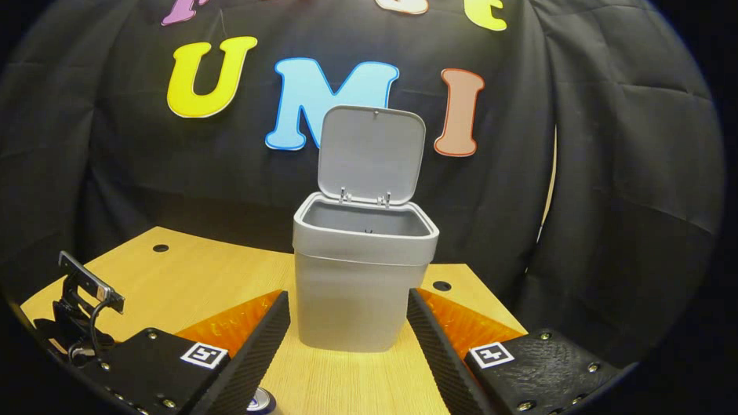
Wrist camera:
depth difference (the hinged lid at pixel (369,152) farther than the surface at (245,335))	34.0 centimetres
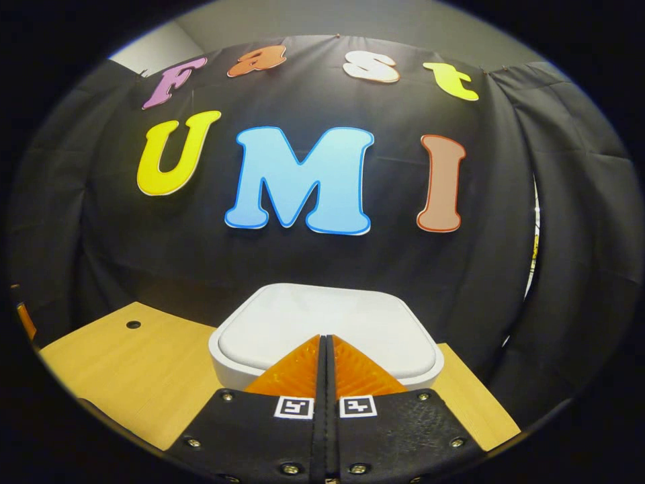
depth difference (the surface at (312,293) farther than the white desktop bin at pixel (323,329))	10.3 centimetres
